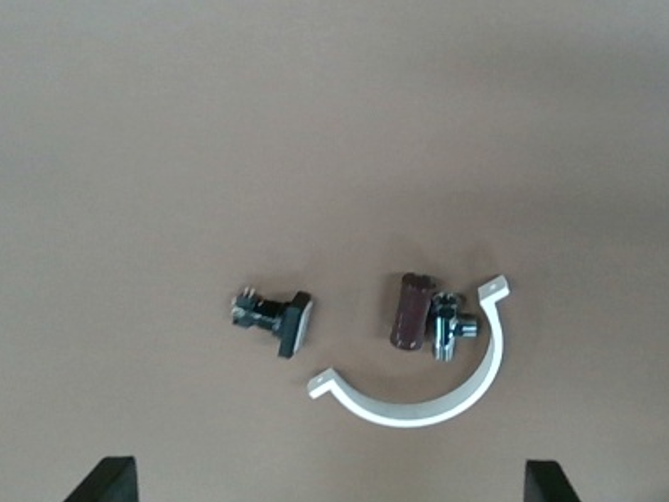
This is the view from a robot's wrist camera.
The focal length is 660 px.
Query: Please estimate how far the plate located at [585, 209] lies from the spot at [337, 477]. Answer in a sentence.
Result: I don't see a plate.
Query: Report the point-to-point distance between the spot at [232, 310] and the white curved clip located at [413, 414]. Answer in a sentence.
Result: I'd say 19.0 cm.
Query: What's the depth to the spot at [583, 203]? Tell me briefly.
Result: Looks like 52.6 cm.
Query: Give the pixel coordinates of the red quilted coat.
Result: This image doesn't seem to have a red quilted coat in it.
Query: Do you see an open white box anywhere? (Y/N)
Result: N.
